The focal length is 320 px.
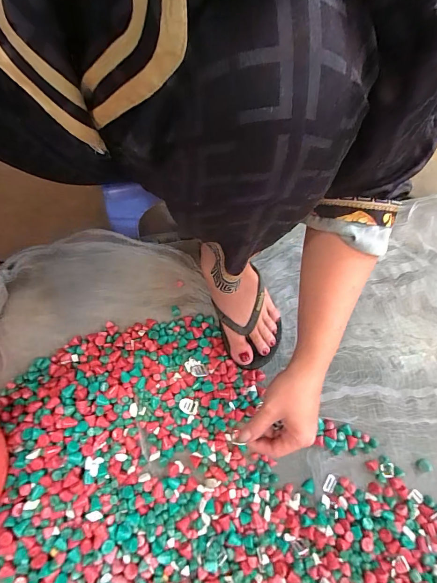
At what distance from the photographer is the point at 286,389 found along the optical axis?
34.0 centimetres

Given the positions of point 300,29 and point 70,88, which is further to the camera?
point 70,88

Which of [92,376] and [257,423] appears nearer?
[257,423]

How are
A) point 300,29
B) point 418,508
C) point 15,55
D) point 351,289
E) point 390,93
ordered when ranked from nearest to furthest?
point 300,29
point 15,55
point 390,93
point 351,289
point 418,508

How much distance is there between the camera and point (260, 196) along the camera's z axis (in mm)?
211

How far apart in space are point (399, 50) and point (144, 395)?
43.0 cm

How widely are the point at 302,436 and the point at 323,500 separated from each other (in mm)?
147

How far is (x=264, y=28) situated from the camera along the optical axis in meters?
0.140

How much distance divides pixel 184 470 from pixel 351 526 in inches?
8.62

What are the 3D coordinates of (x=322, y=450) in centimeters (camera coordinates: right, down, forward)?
(14.3, 21.8, 43.7)

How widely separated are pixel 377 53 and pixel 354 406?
0.423m

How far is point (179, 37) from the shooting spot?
0.471ft

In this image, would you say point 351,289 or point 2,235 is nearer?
point 351,289

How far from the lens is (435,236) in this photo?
574mm

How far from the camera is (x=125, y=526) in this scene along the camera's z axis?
0.377 meters

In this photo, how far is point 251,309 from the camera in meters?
0.473

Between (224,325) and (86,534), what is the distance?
30.1 centimetres

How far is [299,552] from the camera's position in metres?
0.380

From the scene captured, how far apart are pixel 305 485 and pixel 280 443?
12.7cm

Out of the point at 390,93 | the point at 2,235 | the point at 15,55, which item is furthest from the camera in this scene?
the point at 2,235

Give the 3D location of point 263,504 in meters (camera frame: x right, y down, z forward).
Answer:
(0.058, 0.276, 0.412)

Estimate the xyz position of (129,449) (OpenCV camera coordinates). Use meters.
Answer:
(-0.118, 0.208, 0.418)

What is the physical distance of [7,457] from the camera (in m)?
0.390
